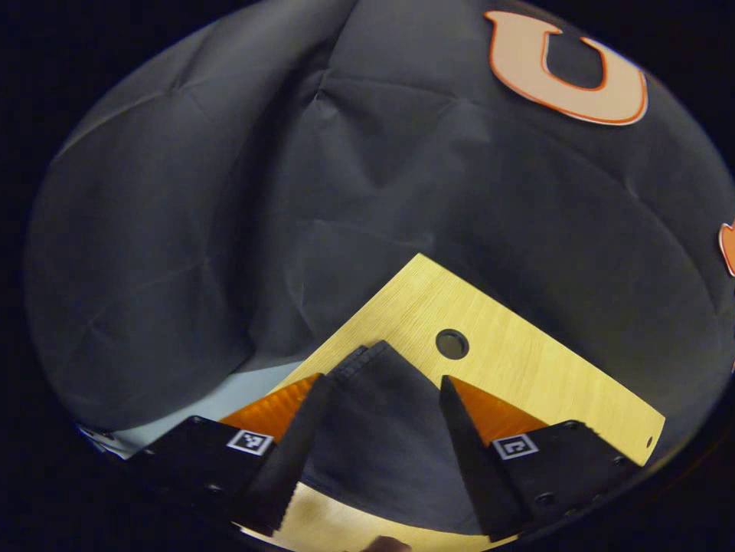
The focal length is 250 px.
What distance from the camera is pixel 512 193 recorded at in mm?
326

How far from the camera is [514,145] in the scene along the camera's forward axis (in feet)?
0.905

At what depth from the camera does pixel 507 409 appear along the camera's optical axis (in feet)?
0.296

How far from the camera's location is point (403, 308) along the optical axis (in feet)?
1.308

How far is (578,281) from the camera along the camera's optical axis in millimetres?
308

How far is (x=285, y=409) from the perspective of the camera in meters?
0.101

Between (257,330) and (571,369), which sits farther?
(257,330)

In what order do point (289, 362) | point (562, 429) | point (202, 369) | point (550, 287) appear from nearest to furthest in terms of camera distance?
point (562, 429), point (550, 287), point (202, 369), point (289, 362)

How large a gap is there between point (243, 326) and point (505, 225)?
77.6 cm

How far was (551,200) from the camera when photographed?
285 mm

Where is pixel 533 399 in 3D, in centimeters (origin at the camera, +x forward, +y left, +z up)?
(30.1, -28.3, -24.5)

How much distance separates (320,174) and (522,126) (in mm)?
419

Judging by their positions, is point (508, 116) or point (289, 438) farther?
point (508, 116)

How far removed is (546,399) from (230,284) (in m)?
0.765

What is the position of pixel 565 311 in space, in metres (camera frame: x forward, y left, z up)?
(0.352, -0.377, -0.076)

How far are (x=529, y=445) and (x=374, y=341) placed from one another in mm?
300

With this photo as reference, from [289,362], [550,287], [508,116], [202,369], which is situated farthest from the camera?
[289,362]

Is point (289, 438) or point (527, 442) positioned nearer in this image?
point (527, 442)

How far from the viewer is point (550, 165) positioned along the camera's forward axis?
0.256 meters

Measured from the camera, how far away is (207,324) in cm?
56.7

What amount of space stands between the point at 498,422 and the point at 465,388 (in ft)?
0.145

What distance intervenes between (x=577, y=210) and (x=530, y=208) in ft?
0.274

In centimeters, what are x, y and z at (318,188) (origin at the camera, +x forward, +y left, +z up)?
(52.2, 11.4, 22.5)
